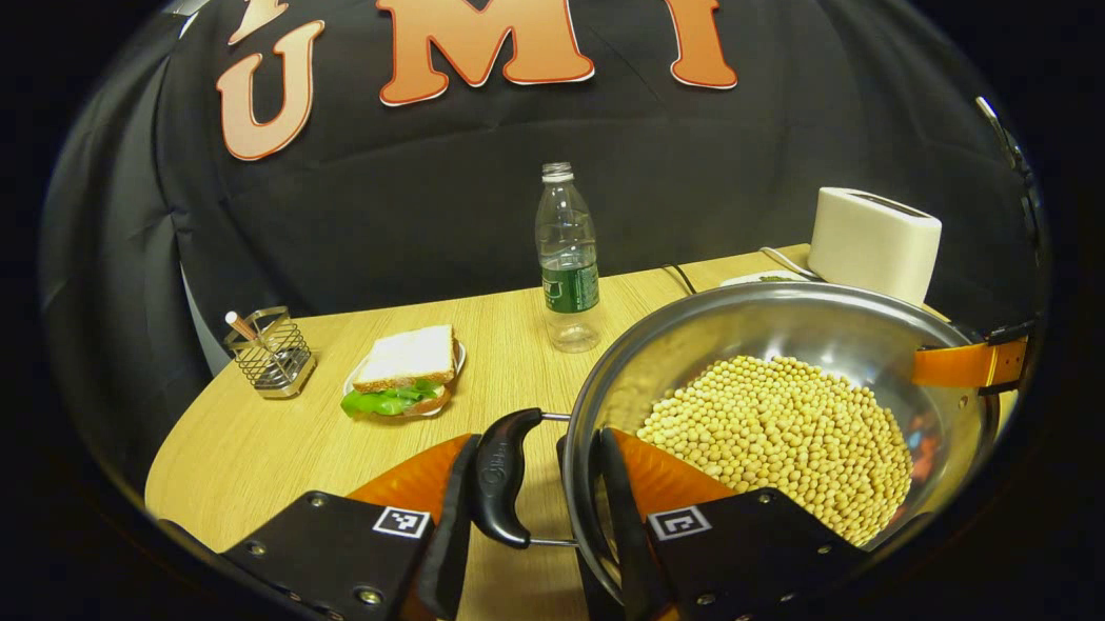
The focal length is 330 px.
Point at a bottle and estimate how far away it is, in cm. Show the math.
Pixel: (564, 225)
Endpoints: (539, 260), (596, 254)
Apparent size = √((596 − 539)² + (260 − 254)²) = 57 px
Real size ≈ 5.5 cm
Depth = focal length × real size / apparent size = 330 × 5.5 / 57 = 31.8 cm
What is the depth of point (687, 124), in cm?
48.2
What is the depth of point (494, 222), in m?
0.560
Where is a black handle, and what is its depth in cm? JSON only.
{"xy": [498, 465], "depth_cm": 10.3}
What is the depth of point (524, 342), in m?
0.380
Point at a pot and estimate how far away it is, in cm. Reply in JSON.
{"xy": [644, 365], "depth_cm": 17.2}
